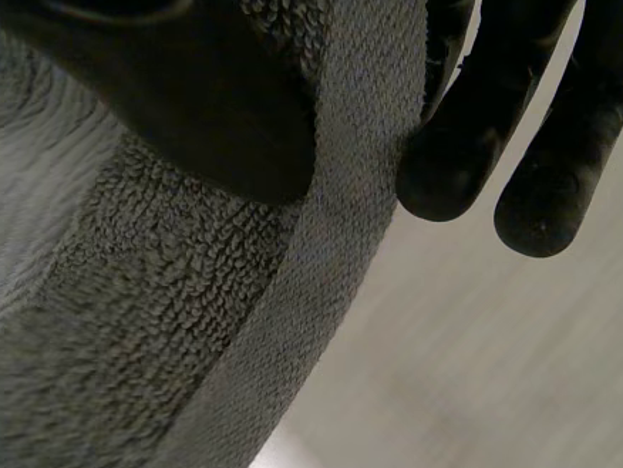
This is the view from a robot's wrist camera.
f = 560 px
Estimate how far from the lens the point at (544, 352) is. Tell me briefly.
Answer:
52.7 cm from the camera.
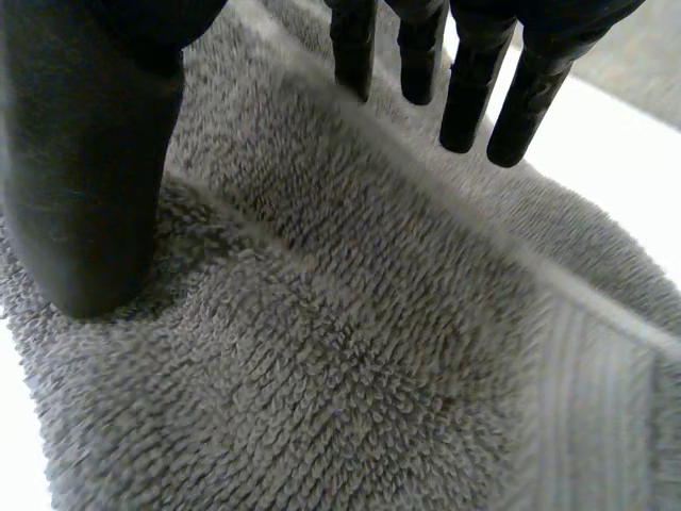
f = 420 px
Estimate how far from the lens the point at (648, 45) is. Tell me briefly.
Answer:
50.4 cm from the camera.
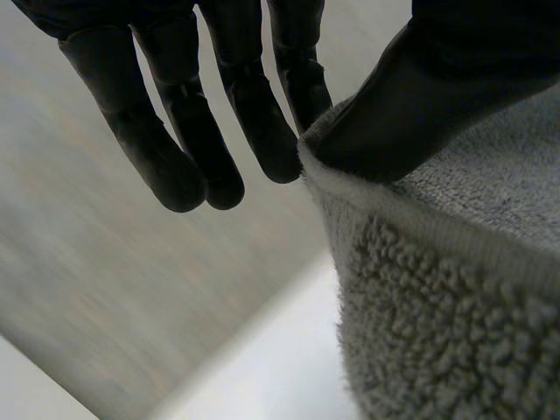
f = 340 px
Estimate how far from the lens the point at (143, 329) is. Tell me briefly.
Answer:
55.7 cm from the camera.
